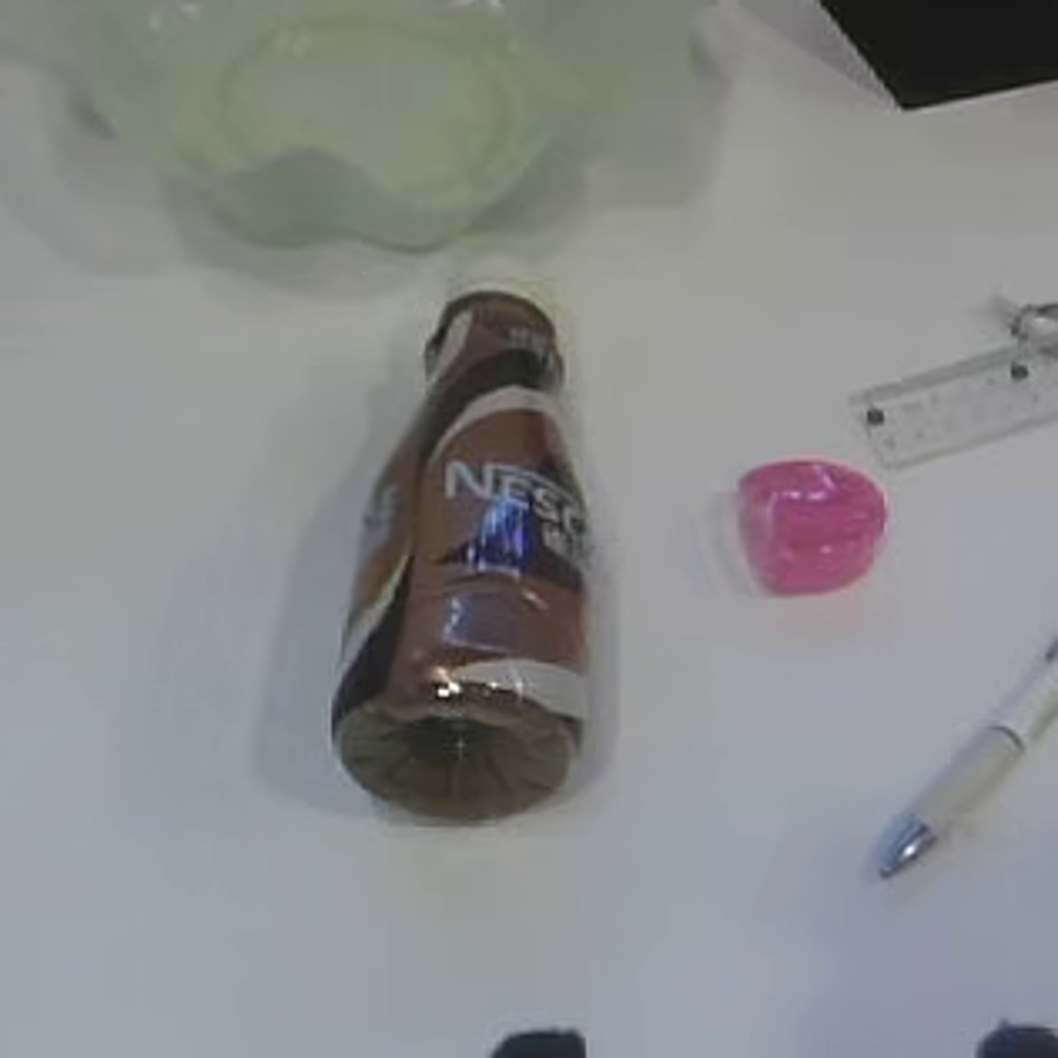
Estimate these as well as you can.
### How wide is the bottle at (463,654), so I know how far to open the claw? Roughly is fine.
0.05 m

